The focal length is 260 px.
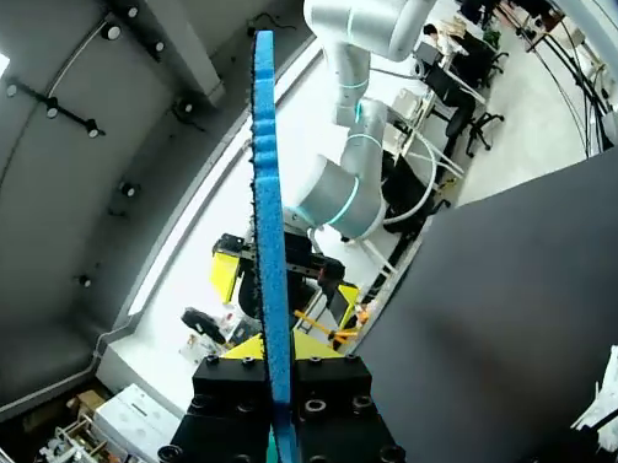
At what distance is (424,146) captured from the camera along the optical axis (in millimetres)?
3080

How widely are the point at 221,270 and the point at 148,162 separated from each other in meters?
3.313

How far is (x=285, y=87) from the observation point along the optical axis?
10.299 ft

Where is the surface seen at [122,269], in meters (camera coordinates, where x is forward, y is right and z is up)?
(2.783, -2.469, -0.514)

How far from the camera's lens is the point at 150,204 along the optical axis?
2.839 metres

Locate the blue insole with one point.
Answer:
(268, 214)

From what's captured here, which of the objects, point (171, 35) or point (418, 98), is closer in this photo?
point (171, 35)

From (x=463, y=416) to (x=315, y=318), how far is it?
9.628 ft

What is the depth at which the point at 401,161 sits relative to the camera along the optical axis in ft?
7.335

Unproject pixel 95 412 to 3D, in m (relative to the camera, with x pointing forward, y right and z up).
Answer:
(1.586, -2.305, -2.050)

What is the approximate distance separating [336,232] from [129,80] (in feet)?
9.409

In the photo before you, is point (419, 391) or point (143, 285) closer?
point (419, 391)

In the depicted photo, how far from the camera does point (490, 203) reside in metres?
0.573

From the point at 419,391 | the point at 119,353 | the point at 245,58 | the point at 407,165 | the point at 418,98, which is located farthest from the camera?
the point at 418,98

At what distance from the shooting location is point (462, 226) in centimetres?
67.5

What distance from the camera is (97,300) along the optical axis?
8.841 feet

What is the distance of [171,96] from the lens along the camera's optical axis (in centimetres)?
239.8

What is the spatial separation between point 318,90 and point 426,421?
3833mm
